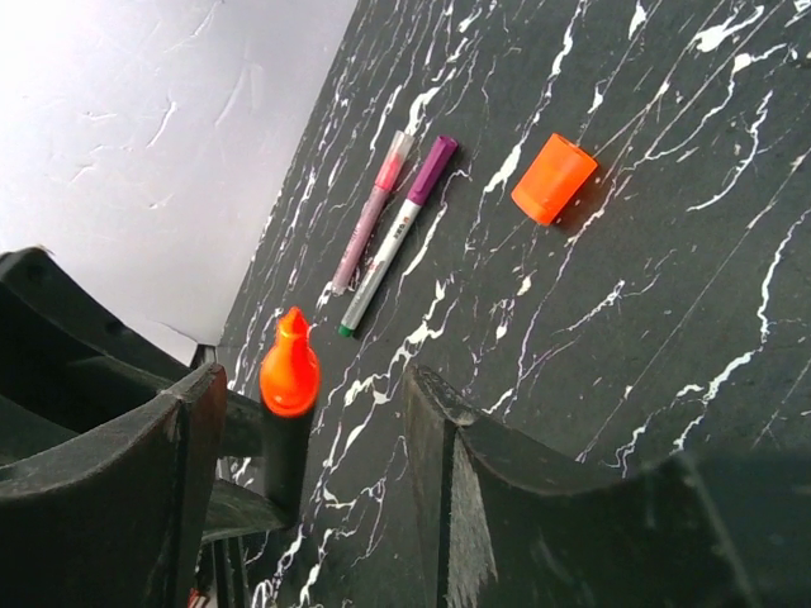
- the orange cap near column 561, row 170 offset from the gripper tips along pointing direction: 10.0 cm.
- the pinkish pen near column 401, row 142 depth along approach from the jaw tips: 23.9 cm.
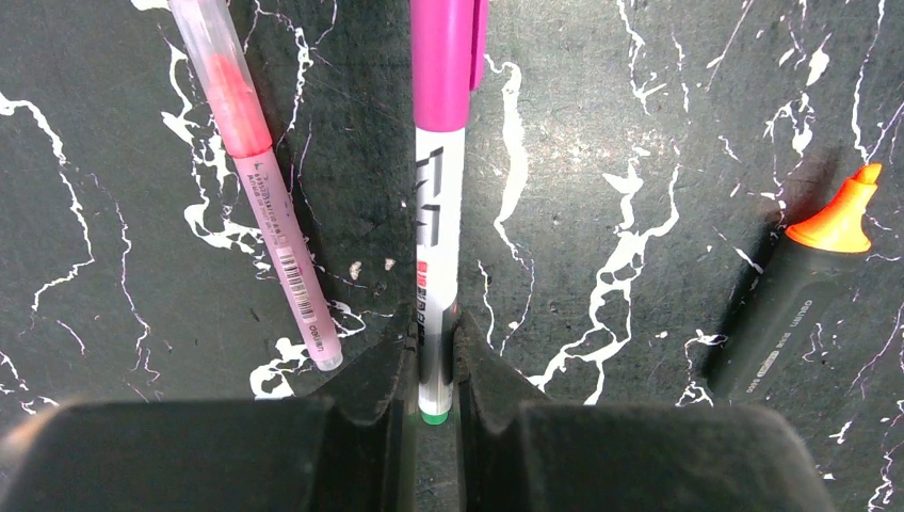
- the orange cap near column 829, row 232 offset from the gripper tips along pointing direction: 1.9 cm.
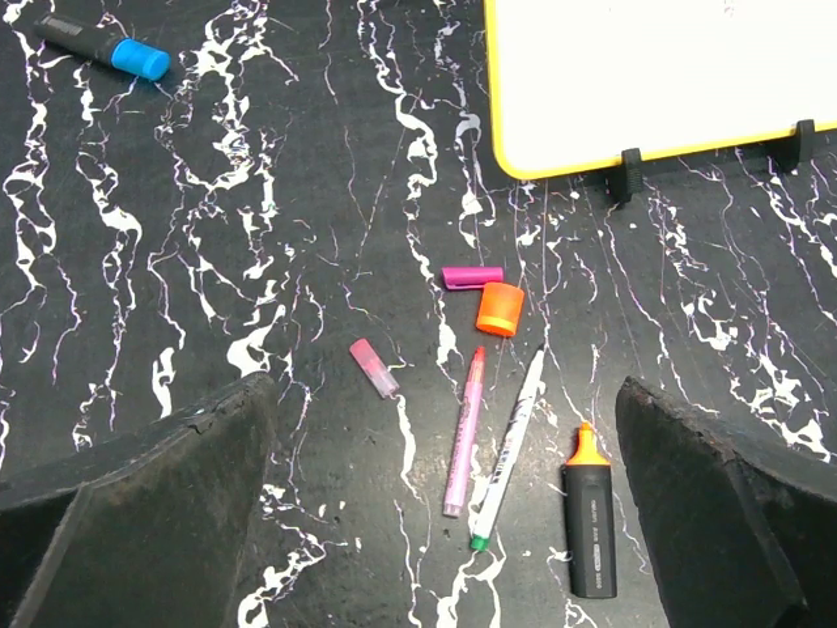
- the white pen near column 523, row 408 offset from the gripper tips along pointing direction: 10.0 cm.
